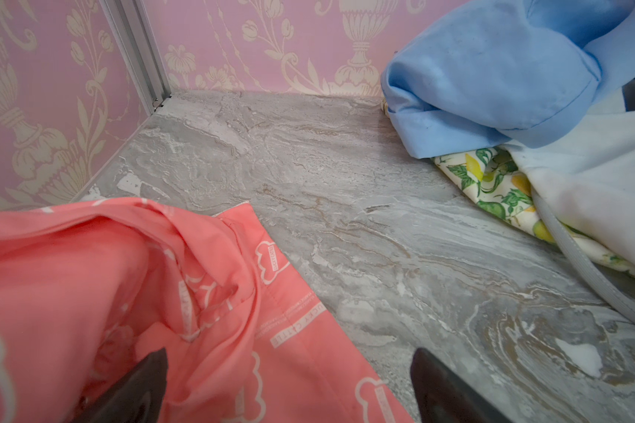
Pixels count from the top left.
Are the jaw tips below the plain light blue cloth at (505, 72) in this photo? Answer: yes
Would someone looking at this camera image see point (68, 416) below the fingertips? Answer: yes
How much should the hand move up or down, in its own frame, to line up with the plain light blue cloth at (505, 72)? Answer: up: 9.5 centimetres
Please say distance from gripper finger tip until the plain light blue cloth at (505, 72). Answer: around 22.2 centimetres
